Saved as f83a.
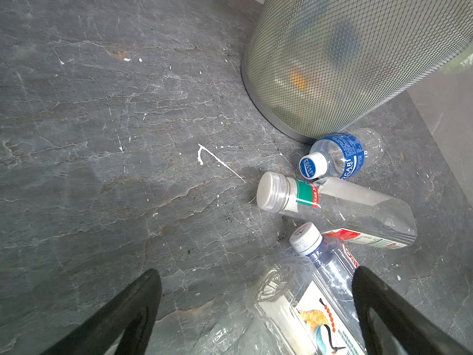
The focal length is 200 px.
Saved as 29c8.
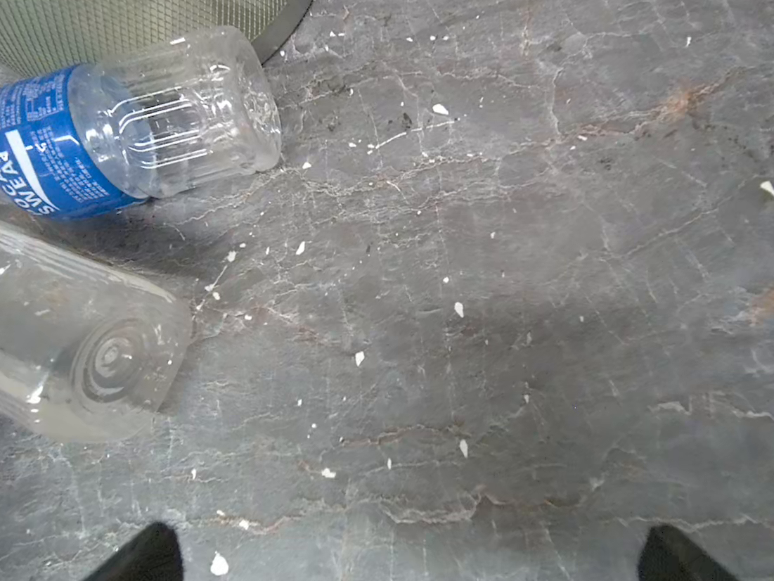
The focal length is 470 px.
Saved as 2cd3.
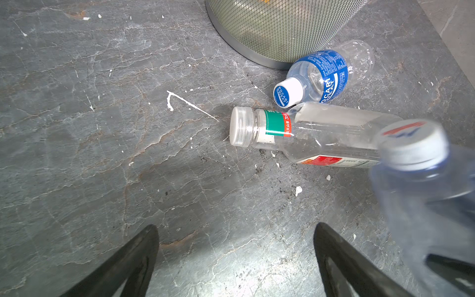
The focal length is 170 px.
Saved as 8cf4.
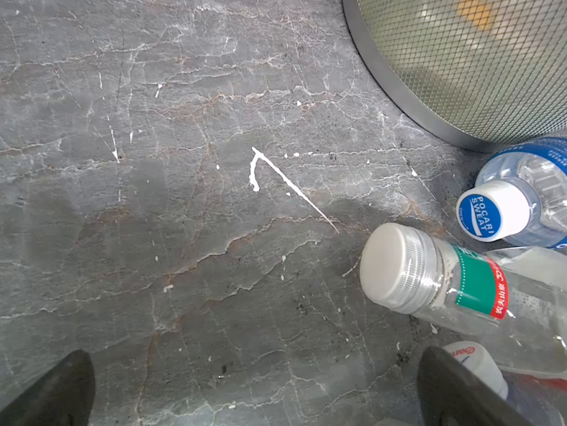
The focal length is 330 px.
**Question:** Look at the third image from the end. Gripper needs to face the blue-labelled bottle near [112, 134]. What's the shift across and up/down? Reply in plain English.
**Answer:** 13.0 centimeters left and 4.6 centimeters up to line up with the blue-labelled bottle near [112, 134].

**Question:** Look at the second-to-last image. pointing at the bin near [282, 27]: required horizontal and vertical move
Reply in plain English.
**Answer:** Move 5.6 centimeters right and 11.1 centimeters up to align with the bin near [282, 27].

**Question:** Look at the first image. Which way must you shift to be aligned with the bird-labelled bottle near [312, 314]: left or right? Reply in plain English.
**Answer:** Looks like right.

